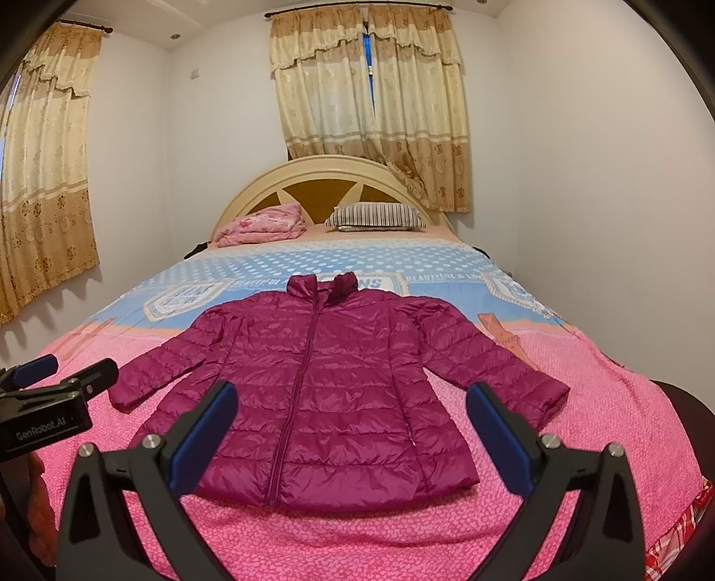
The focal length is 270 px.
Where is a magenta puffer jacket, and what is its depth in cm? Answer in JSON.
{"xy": [341, 422], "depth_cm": 32.9}
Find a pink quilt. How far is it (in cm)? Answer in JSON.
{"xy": [480, 511], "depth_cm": 21.0}
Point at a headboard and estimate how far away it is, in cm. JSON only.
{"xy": [321, 182], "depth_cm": 191.6}
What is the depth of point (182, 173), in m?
1.961
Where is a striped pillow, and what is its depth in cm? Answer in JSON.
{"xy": [358, 216], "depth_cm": 170.6}
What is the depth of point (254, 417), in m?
0.336
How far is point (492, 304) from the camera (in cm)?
67.2
